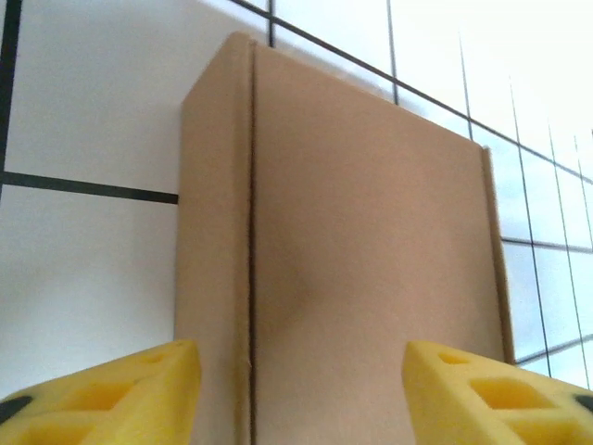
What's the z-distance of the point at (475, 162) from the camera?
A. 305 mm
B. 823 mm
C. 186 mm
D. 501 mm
C
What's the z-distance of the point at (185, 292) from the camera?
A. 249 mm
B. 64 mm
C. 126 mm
C
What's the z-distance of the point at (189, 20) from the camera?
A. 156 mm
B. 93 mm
A
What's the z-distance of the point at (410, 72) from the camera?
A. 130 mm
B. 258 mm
B
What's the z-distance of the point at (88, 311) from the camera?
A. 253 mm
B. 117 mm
B
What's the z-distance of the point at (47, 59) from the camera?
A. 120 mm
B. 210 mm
A
